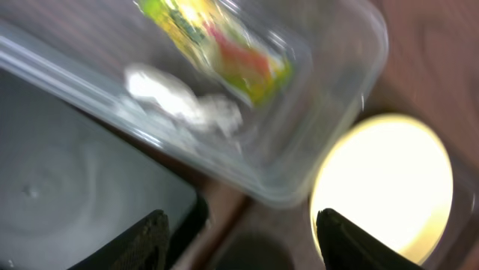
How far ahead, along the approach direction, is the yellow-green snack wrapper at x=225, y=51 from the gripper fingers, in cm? Still 15.8cm.
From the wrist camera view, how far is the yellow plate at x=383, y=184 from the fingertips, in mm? I'd put it at 254mm.
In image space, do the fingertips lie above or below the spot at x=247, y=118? The fingertips appear below the spot at x=247, y=118 in the camera image.
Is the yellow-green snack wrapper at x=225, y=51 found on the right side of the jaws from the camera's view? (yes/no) no
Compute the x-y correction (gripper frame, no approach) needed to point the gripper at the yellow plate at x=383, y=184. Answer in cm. Move 16.7cm to the right and 10.4cm down.
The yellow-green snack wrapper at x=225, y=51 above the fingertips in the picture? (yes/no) Yes.
